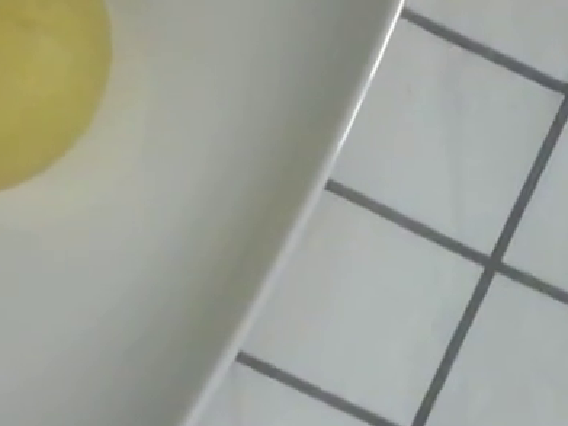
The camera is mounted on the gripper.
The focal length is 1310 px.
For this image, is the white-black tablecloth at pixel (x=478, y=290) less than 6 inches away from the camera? no
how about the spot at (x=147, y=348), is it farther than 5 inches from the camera yes
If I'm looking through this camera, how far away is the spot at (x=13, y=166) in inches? That's 9.8 inches.
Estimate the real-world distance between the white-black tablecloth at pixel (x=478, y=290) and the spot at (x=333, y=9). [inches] Estimated: 2.4 inches.
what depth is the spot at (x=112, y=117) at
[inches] The spot at (x=112, y=117) sits about 10.6 inches away.
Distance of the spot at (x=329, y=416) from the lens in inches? Its depth is about 10.1 inches.
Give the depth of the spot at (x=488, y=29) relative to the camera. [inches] Estimated at 10.6 inches.
